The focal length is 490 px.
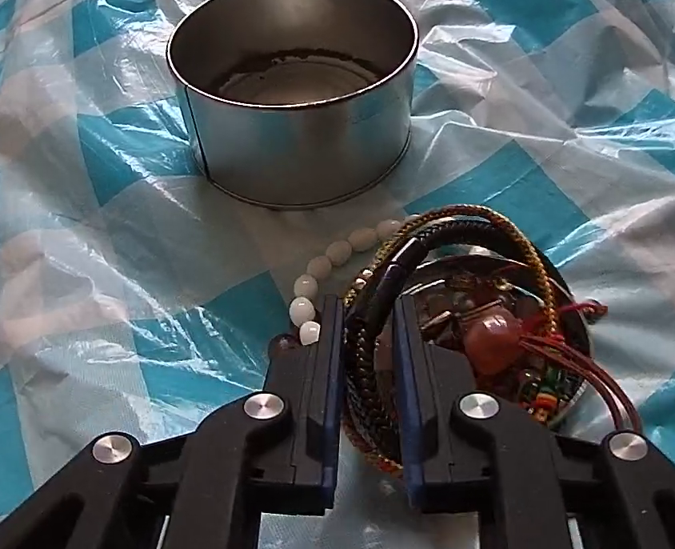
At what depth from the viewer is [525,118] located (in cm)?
20.0

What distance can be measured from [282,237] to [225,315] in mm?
36

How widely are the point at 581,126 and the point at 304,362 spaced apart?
17.8 cm

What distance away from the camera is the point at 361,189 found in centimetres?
18.9

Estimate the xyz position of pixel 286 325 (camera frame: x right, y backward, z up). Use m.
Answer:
(-0.017, -0.163, -0.017)

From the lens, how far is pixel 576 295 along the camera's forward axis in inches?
6.11

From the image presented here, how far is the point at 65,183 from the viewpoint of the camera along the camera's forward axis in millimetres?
191

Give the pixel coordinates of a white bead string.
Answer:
(333,262)

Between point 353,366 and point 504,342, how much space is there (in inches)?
1.53

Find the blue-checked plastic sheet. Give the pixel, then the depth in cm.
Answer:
(605, 66), 20.7 cm

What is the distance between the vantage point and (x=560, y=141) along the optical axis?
0.182 meters

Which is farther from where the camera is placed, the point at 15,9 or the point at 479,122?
the point at 15,9

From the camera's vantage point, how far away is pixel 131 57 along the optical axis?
0.735ft

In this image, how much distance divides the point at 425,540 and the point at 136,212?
0.153m

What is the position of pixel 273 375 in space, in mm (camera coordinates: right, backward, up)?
(-13, -97, -20)

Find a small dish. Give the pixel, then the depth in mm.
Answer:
(577,397), 123 mm

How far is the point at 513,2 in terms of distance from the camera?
227mm

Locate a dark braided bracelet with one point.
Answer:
[362,354]

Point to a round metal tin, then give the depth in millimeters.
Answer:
[295,114], 148 millimeters

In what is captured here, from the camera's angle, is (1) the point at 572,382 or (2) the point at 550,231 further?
(2) the point at 550,231

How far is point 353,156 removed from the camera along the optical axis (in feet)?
0.565

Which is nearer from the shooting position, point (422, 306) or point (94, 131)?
point (422, 306)
